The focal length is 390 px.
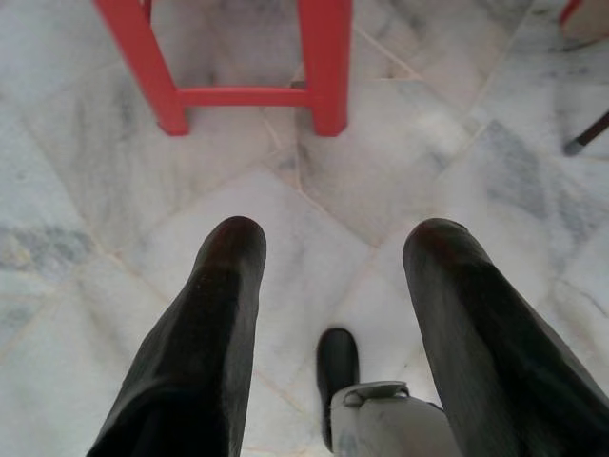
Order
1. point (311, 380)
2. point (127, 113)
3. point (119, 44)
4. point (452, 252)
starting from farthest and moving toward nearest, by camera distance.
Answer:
point (127, 113)
point (311, 380)
point (119, 44)
point (452, 252)

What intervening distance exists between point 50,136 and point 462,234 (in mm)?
830

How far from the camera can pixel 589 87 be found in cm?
73.9

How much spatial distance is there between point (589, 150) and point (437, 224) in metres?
0.800

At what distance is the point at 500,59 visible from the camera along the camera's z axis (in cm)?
74.6

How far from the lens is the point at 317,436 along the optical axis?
2.100 feet

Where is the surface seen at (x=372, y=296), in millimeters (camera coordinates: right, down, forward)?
(114, 113, 671)

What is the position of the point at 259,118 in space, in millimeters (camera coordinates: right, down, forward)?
(-89, -210, 719)

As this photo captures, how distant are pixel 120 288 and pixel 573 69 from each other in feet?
3.113

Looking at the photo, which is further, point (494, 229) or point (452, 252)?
point (494, 229)

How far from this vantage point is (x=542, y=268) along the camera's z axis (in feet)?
2.236

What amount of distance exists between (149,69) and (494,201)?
60.5cm

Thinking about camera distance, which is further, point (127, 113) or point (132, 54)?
point (127, 113)

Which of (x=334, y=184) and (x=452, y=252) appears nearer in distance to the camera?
(x=452, y=252)

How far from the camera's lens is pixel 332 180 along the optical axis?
70.2 centimetres

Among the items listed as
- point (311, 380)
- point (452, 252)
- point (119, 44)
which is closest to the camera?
point (452, 252)

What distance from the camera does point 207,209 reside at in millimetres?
696

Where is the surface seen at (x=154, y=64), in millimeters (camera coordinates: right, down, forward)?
(-205, -225, 516)

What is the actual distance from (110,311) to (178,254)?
0.152 meters

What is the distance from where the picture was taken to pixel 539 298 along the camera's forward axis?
67.4 centimetres

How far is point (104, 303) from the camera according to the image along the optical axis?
67.6cm

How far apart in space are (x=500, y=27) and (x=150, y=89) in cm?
67.5

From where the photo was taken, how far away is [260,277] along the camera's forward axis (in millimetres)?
95
